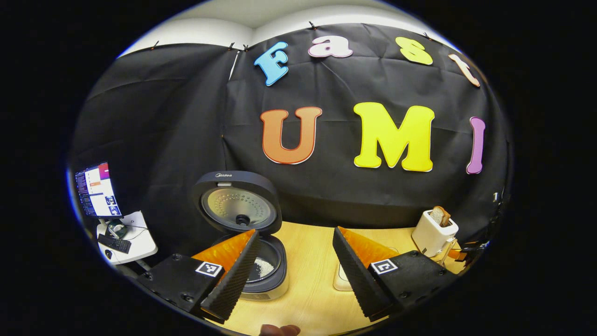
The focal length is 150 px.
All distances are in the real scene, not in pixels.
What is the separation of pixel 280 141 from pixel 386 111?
495 millimetres

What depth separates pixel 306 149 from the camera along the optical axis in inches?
25.17

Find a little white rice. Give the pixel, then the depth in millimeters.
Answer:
[264, 267], 357 millimeters

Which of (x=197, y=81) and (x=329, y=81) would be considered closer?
(x=329, y=81)

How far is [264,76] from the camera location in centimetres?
69.3

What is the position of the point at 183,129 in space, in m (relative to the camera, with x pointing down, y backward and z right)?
(-0.258, -0.624, -0.648)

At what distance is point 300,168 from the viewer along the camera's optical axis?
0.655m

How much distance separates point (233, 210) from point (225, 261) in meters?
0.301

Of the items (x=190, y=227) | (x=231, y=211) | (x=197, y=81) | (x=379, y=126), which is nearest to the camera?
(x=231, y=211)

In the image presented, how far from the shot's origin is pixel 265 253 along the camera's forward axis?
37.7cm

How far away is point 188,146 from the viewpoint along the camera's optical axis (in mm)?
665

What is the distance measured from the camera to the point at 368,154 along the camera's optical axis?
0.525m

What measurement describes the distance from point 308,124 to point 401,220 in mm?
655

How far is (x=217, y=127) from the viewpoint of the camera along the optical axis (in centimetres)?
78.0

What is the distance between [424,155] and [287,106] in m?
0.658

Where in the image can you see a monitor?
[96, 189]

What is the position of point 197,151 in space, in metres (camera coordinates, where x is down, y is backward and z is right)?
(-0.116, -0.710, -0.582)

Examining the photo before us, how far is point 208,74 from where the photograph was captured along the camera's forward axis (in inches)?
24.64

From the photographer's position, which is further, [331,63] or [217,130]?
[217,130]
